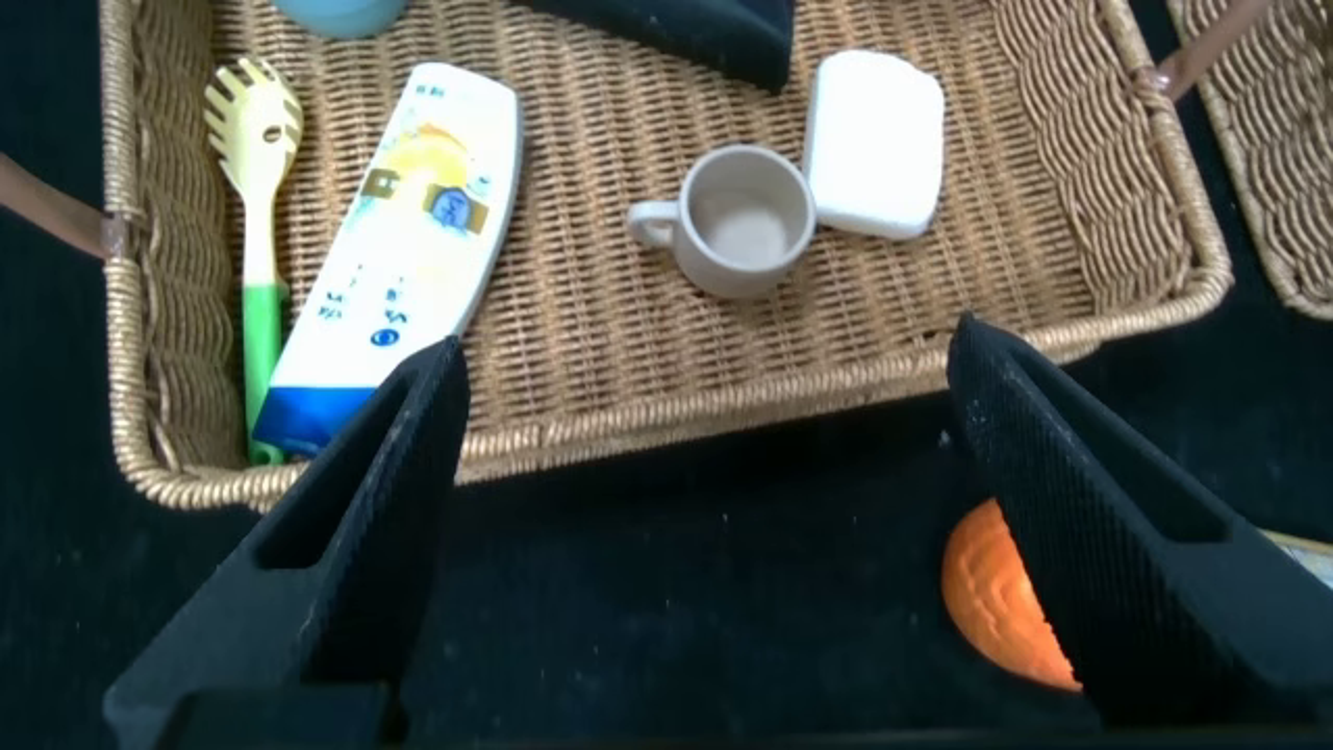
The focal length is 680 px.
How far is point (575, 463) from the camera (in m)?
0.29
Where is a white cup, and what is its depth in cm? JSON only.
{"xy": [734, 230], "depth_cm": 30.3}
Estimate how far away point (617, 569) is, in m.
0.28
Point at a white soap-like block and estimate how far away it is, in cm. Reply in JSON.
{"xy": [877, 103], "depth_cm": 29.6}
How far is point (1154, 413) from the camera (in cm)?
31.2
